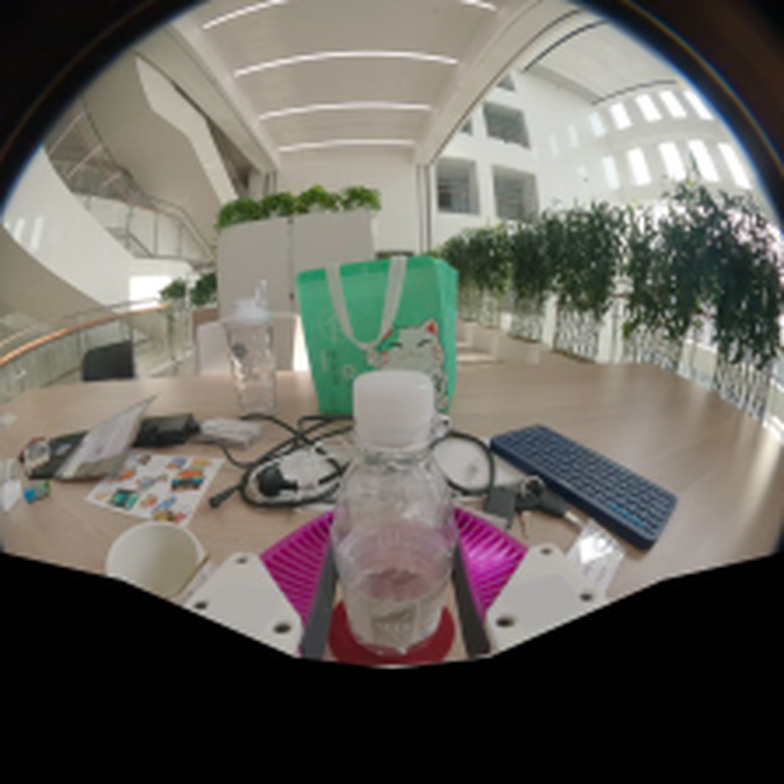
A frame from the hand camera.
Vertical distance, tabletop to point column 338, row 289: 8 inches
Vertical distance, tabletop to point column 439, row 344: 5 inches
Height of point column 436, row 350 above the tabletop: 5 inches
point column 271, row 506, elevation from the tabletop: 0 inches
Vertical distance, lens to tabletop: 8 inches
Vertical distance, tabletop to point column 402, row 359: 4 inches
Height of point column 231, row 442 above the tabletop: 0 inches
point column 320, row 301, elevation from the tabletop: 8 inches
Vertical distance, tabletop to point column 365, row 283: 9 inches
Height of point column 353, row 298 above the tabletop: 8 inches
